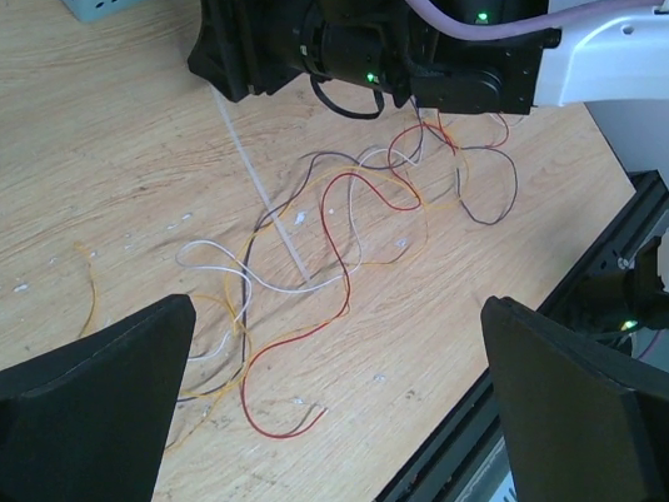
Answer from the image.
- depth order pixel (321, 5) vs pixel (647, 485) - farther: pixel (321, 5)
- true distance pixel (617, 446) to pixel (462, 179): 52.8 cm
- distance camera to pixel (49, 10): 40.0 cm
